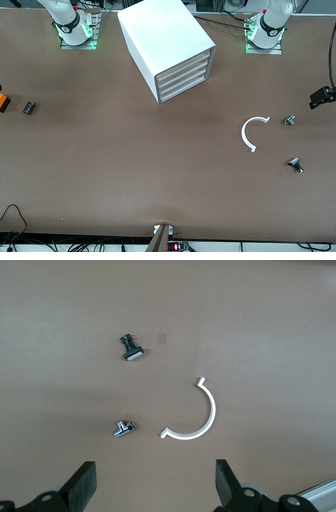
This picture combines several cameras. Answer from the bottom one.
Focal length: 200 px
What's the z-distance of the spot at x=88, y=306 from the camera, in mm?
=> 519 mm
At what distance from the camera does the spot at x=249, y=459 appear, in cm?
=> 57.2 cm
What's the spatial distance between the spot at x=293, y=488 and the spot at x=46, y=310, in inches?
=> 33.0 in
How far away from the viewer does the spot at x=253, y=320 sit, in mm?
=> 531 mm
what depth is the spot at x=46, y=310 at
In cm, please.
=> 51.8 cm
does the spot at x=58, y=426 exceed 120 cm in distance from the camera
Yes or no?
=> no
